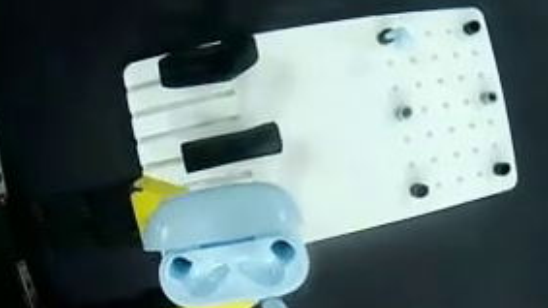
The earbud case at pixel (227,245) has a width of 4.4 centimeters.
The range from the camera to the earbud case at pixel (227,245) is 11.7 centimeters.
